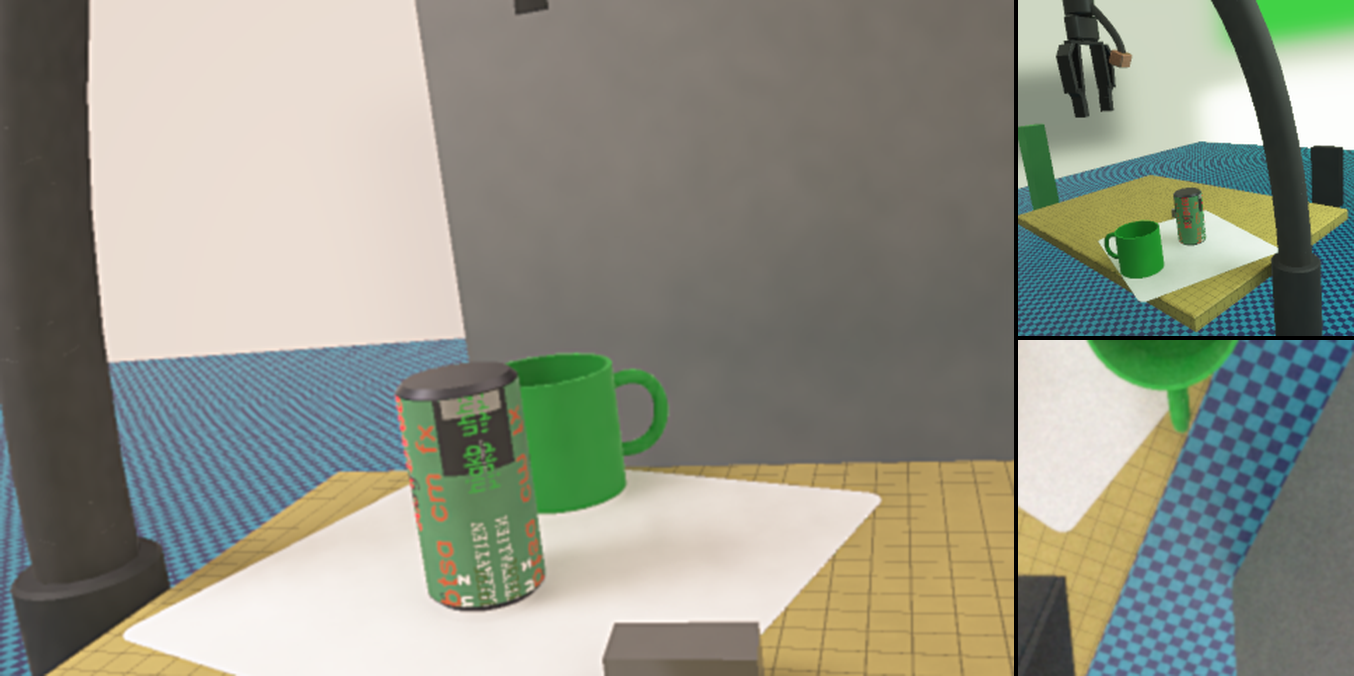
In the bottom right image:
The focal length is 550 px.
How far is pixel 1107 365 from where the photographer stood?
315mm

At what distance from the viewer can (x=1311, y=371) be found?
114.7 centimetres

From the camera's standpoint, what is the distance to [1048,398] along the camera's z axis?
16.25 inches

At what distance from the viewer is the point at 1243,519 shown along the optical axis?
51.33 inches

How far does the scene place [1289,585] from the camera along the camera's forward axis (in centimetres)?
99.1

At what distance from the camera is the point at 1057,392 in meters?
0.411

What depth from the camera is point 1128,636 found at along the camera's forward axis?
147.3 cm

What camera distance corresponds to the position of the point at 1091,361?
39.9cm

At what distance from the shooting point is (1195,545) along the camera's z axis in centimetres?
134.1
